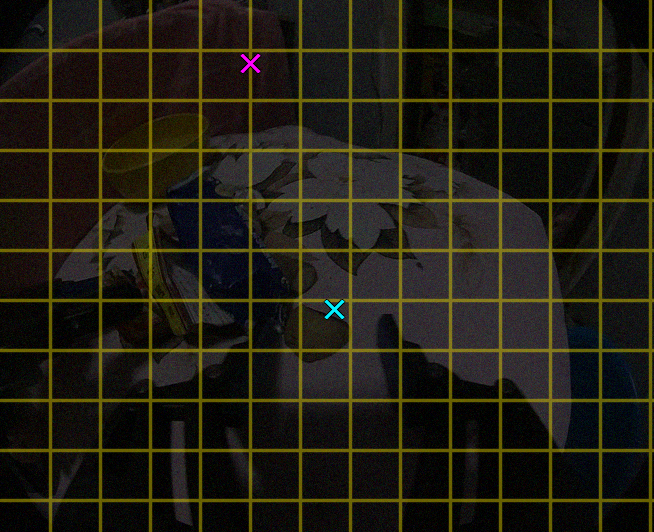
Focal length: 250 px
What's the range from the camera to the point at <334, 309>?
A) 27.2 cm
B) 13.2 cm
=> B)
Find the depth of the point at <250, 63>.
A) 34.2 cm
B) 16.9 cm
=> A)
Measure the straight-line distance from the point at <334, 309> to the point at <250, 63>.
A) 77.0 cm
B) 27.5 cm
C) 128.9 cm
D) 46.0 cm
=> D)
